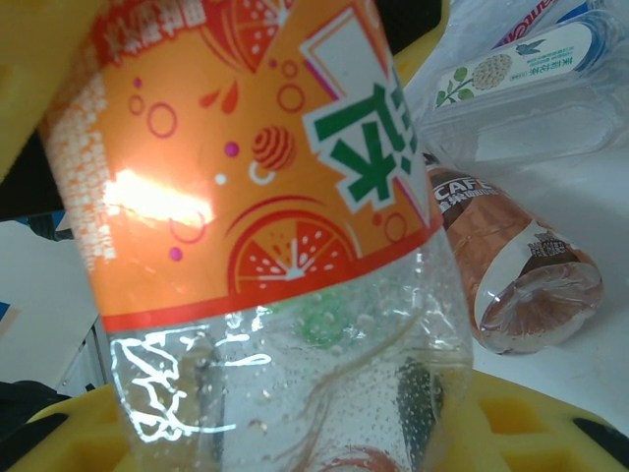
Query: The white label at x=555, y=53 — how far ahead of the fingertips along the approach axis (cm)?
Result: 13.6 centimetres
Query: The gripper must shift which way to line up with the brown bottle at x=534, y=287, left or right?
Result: right
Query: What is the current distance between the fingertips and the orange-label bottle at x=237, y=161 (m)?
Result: 0.063 metres
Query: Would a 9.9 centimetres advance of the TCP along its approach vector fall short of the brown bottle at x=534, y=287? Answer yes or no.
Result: no
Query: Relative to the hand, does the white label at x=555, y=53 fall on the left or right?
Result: right
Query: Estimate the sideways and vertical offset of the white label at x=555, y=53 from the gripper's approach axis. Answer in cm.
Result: 11.4 centimetres to the right; 6.8 centimetres up
